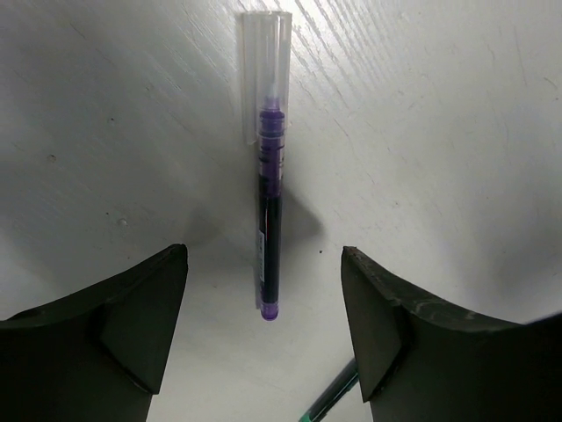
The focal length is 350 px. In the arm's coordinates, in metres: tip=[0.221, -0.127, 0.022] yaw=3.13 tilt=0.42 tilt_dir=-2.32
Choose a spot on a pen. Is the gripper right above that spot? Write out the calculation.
Pen: pixel (266, 28)
Where the gripper would land: (258, 245)
Gap right in the image: about 0.006 m
Gap up in the image: about 0.085 m
Image right, in the arm's axes = (cos(yaw), sin(yaw)) = (cos(3.13), sin(3.13)) = (-1.000, 0.012)
Image up, in the arm's axes = (-sin(yaw), cos(yaw)) = (-0.012, -1.000)
Move = gap right * image right + gap up * image up = 0.006 * (-1.000, 0.012) + 0.085 * (-0.012, -1.000) = (-0.007, -0.085) m
New position = tip + move = (0.221, -0.127) + (-0.007, -0.085) = (0.214, -0.212) m
Length of the move = sqrt((-0.007)^2 + (-0.085)^2) = 0.085 m
Lined up (within 0.02 m)? 0.085 >= 0.02, so no
